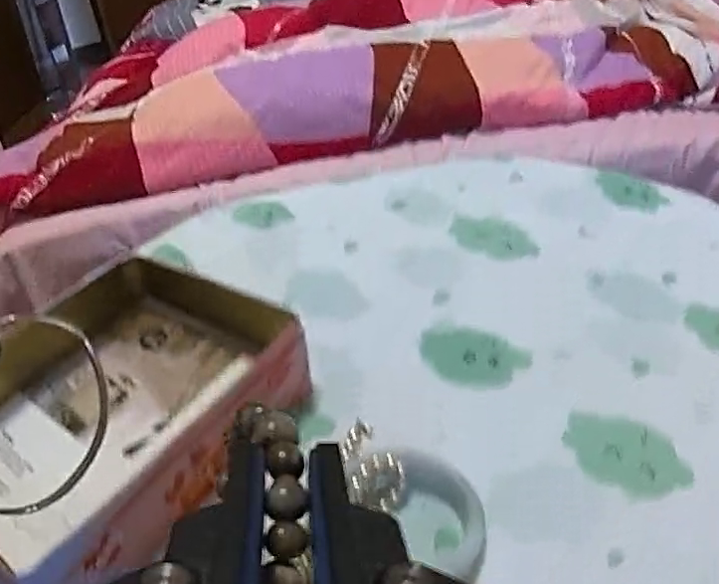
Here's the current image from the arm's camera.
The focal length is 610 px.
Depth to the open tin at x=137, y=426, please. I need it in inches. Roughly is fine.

13

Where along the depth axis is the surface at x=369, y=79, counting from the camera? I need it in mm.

944

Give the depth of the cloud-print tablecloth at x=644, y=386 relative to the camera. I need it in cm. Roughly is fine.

30

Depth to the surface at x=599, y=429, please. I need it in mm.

287

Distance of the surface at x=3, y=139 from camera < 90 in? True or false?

False

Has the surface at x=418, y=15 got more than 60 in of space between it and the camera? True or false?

False

